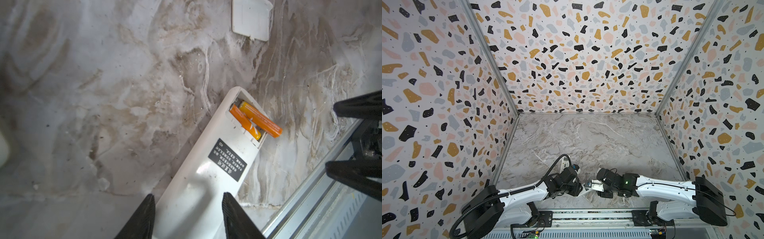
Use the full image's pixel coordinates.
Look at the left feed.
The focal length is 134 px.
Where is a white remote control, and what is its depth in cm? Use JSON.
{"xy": [206, 176], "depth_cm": 10.3}
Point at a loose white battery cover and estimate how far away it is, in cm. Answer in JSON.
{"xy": [251, 18], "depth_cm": 14.1}
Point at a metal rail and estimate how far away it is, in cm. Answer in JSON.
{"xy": [310, 186], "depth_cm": 18.5}
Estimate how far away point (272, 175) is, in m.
0.157
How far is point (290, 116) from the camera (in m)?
0.167
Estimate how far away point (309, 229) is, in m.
0.184
